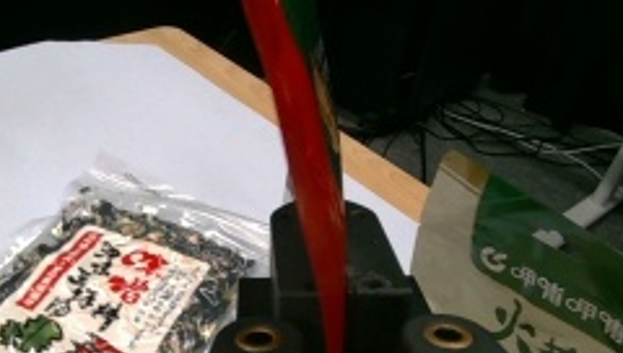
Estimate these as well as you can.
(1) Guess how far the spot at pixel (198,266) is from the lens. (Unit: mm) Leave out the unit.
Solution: 379
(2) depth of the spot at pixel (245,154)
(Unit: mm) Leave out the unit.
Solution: 521
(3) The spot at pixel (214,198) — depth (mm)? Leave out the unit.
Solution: 464
